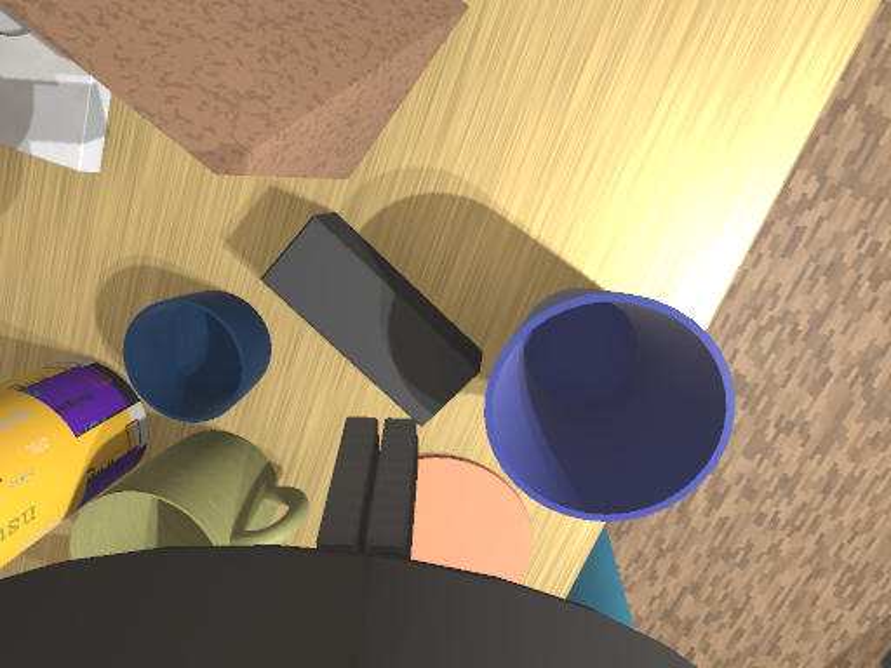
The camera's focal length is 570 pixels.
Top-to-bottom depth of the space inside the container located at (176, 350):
3.1 centimeters
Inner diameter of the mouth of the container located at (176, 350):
5.7 centimeters
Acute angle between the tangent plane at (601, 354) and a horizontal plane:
0 degrees
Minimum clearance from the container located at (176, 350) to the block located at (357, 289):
2.7 centimeters
